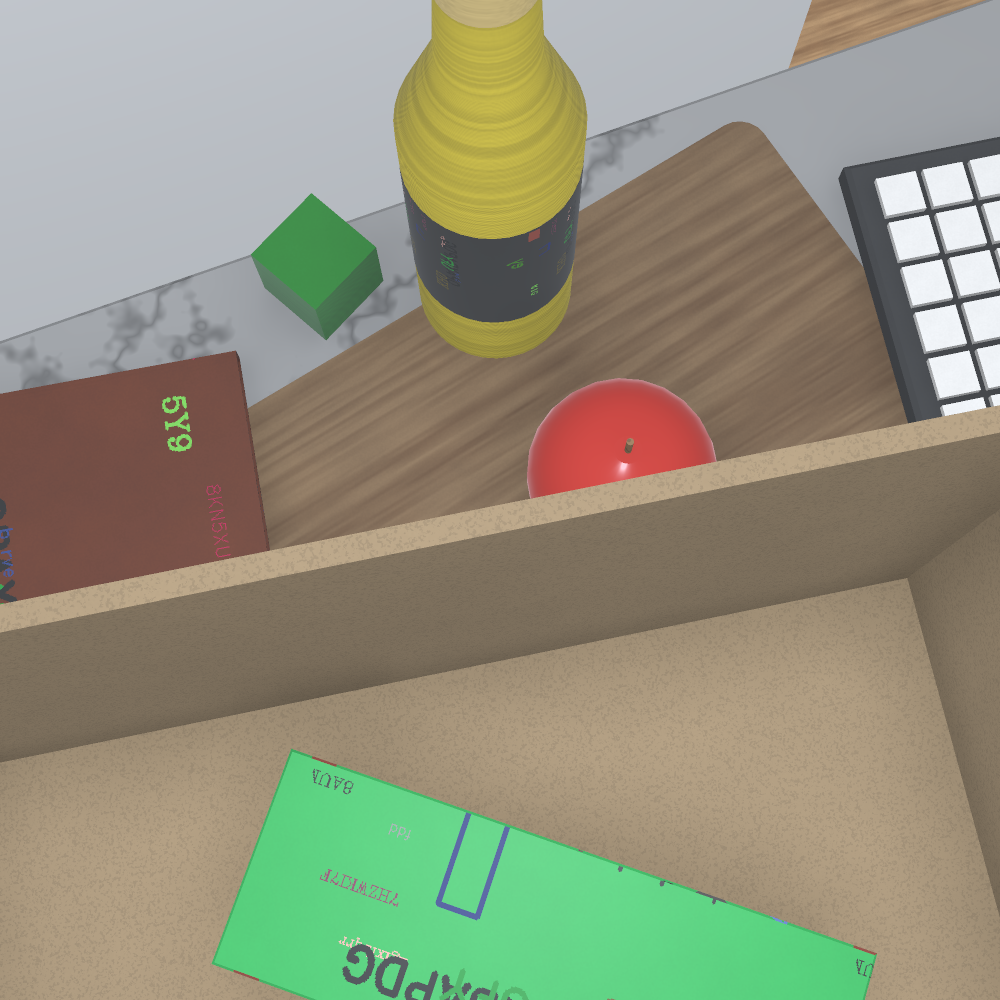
is the cube at <318, 266> behind the box at <490, 912> depth-wise
Answer:
Yes.
Estimate the depth separation of point <563, 49> relative to point <799, 745>. Reply in plain English.
Answer:
Roughly 541 mm.
Given 700 mm, is point <646, 660> nearer the camera than that?
Answer:
Yes.
Say how far the box at <490, 912> is from the cube at <318, 266>. Reply in plain English.
Answer:
roughly 246 mm
What is the true 3D distance from point <12, 489> to point <42, 942>? Reply in plain English.
Answer:
About 167 mm apart.
how far is point <646, 660> from point <691, 451> in real life
Reply in plain English.
Answer:
About 86 mm apart.
1400 mm — is point <12, 489> closer than that to the camera?
Answer:
Yes.
Kindly provide the distance between point <810, 721> and point <563, 49>. Reply in plain English.
Answer:
About 680 mm apart.
